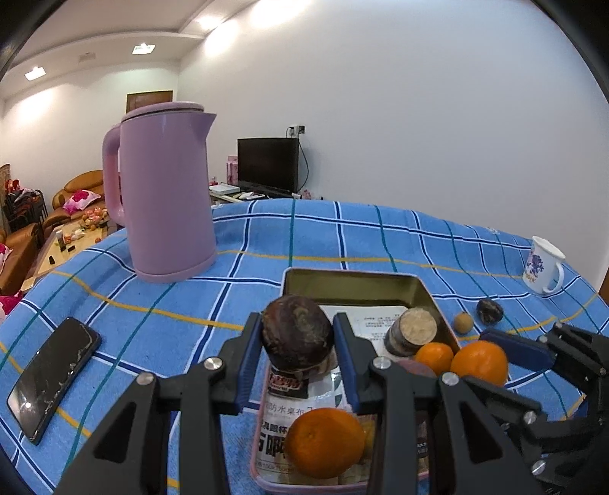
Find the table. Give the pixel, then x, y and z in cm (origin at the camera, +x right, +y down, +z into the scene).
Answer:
(267, 236), at (-5.0, -3.8, 37.3)

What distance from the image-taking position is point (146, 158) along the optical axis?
0.206m

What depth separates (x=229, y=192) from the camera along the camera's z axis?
2066 millimetres

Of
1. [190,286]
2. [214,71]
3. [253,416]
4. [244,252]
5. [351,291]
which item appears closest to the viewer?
[253,416]

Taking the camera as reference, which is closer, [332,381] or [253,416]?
[253,416]

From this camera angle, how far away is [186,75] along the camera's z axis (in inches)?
102.00

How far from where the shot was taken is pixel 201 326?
8.29 inches

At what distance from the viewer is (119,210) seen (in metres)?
0.270

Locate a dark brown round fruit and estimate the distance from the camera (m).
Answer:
(297, 333), 0.103 m

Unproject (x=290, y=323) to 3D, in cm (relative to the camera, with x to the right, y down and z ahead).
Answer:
(-0.4, 2.9, 10.5)

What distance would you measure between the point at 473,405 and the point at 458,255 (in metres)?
0.407

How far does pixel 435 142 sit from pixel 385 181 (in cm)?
43.1

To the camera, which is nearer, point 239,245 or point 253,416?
point 253,416

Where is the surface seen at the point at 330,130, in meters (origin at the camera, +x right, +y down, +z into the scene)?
(0.236, -0.945, 1.487)

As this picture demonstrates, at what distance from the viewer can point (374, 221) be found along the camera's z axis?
0.391 metres

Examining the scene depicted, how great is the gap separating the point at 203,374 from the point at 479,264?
0.486 metres

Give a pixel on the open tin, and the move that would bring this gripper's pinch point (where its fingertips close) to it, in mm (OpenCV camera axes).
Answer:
(354, 280), offset (60, -14, 111)

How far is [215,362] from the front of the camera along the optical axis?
77 millimetres

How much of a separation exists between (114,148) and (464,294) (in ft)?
1.813

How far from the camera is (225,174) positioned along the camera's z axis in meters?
2.544
